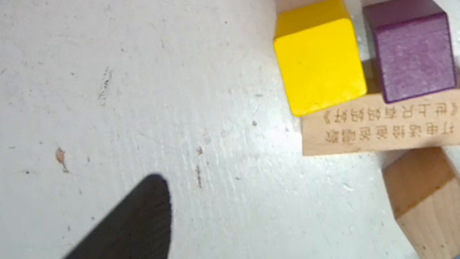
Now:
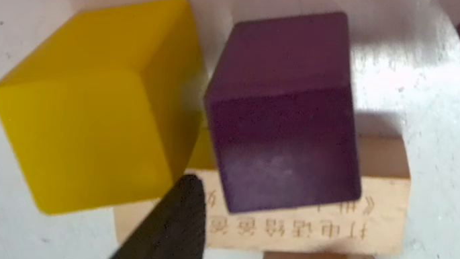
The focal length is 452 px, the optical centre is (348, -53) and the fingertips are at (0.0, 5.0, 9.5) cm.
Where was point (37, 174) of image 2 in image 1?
[294, 89]
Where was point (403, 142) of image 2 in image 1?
out of view
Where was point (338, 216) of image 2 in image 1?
[436, 118]
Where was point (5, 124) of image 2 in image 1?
[278, 61]
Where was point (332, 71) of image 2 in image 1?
[437, 11]
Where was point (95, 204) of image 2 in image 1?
[324, 106]
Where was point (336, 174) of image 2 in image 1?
[444, 70]
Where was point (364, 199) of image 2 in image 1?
[451, 104]
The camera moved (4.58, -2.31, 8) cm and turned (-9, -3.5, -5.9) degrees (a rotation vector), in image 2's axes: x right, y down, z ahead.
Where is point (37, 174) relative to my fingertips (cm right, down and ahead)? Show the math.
In image 1: (294, 89)
Lens distortion: small
Corrected for the turn = (294, 89) rotated by (9, 3.5, 5.9) degrees = (313, 9)
Disparity in x = 313 - 37 = 276 px
Pixels from centre = 313 - 348 = -35 px
Depth = (focal length * move right - pixels from centre * move ahead) / disparity = (452 * 4.58 - (-35) * 8) / 276 = (2070.16 - (-280)) / 276 = 2350.16 / 276 = 8.5 cm
Right of the camera ~ -5.9 cm
Down from the camera ~ 4.0 cm
Offset = (right, down, depth) - fingertips = (-5.9, 4.0, 8.5) - (0.0, 5.0, 9.5) = (-5.9, -1.0, -1.0) cm
Would the fingertips close on that exact spot? no
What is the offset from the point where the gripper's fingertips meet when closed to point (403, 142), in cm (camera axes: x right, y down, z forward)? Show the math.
In image 1: out of view, so can't triangulate
Depth ~ 12.4 cm
Right of the camera ~ 1.5 cm
Down from the camera ~ 5.0 cm
Offset = (right, down, depth) - fingertips = (1.5, 5.0, 12.4) - (0.0, 5.0, 9.5) = (1.5, 0.0, 2.9) cm
Would the fingertips close on that exact spot? no
